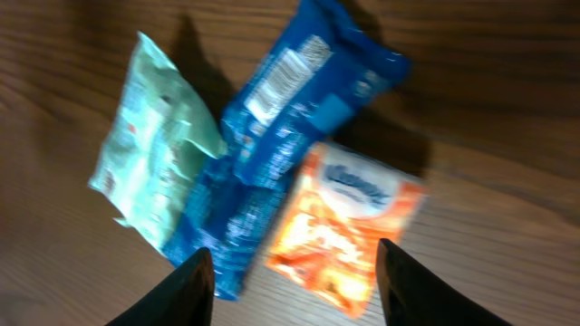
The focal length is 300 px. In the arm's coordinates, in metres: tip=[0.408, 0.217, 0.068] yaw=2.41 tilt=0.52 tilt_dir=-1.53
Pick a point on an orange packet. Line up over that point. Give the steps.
Orange packet: at (355, 200)
Spot straight below the gripper: (322, 232)
Gap right in the image ~ 0.015 m
Gap up in the image ~ 0.016 m
Image right, in the arm's axes = (cos(yaw), sin(yaw)) = (cos(2.41), sin(2.41)) = (-0.744, 0.668)
Image up, in the arm's axes = (-sin(yaw), cos(yaw)) = (-0.668, -0.744)
Move = gap right * image right + gap up * image up = 0.015 * (-0.744, 0.668) + 0.016 * (-0.668, -0.744) = (-0.022, -0.002) m
Goal = tip + move = (0.408, 0.217) + (-0.022, -0.002) = (0.386, 0.215) m
Length of the move = sqrt((-0.022)**2 + (-0.002)**2) = 0.022 m
Lined up before the move (within 0.02 m)? 0.022 >= 0.02, so no
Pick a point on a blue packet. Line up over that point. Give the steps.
Blue packet: at (327, 69)
Spot straight below the gripper: (322, 232)
Gap right in the image ~ 0.002 m
Gap up in the image ~ 0.073 m
Image right, in the arm's axes = (cos(yaw), sin(yaw)) = (cos(2.41), sin(2.41)) = (-0.744, 0.668)
Image up, in the arm's axes = (-sin(yaw), cos(yaw)) = (-0.668, -0.744)
Move = gap right * image right + gap up * image up = 0.002 * (-0.744, 0.668) + 0.073 * (-0.668, -0.744) = (-0.050, -0.053) m
Goal = tip + move = (0.408, 0.217) + (-0.050, -0.053) = (0.358, 0.164) m
Length of the move = sqrt((-0.050)**2 + (-0.053)**2) = 0.073 m
Lined up before the move (within 0.02 m)? 0.073 >= 0.02, so no
